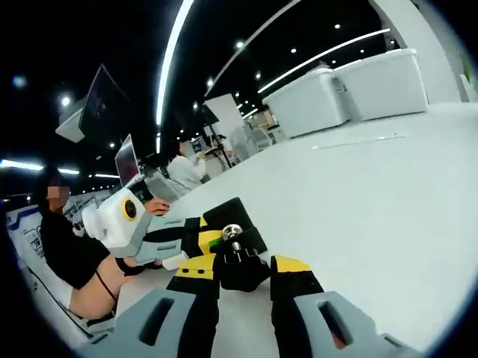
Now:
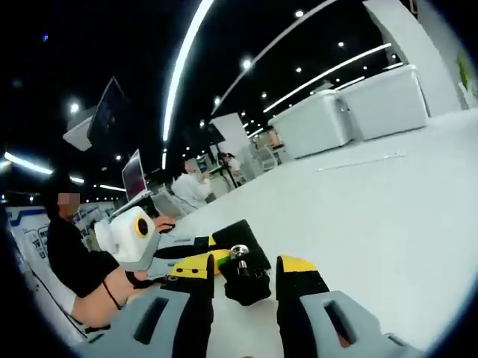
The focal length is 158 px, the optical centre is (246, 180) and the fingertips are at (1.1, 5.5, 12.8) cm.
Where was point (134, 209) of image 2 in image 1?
[122, 192]
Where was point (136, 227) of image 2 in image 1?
[123, 210]
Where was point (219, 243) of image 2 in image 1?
[211, 223]
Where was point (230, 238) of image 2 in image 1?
[222, 217]
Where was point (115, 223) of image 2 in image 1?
[102, 207]
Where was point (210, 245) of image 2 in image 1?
[201, 225]
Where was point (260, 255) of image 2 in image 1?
[254, 235]
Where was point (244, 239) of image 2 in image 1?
[237, 218]
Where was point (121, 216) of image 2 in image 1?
[108, 200]
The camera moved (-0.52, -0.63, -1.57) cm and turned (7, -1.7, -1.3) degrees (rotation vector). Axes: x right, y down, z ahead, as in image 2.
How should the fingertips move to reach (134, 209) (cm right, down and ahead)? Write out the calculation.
Same point in image 1: (122, 192)
Lens distortion: too large to triangulate
Estimated depth ≈ 16.5 cm
Right of the camera ≈ -14.5 cm
Down from the camera ≈ 3.9 cm
From the fingertips = (right, down, depth) - fingertips = (-14.5, 3.9, 16.5) - (1.1, 5.5, 12.8) = (-15.6, -1.6, 3.7) cm
Is that point where the fingertips would close? no
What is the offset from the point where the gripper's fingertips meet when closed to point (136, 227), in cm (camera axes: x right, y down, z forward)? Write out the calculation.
Same point in image 1: (123, 210)
Lens distortion: too large to triangulate
Estimated depth ≈ 14.8 cm
Right of the camera ≈ -13.1 cm
Down from the camera ≈ 5.7 cm
From the fingertips = (right, down, depth) - fingertips = (-13.1, 5.7, 14.8) - (1.1, 5.5, 12.8) = (-14.2, 0.2, 2.0) cm
Is that point where the fingertips would close? no
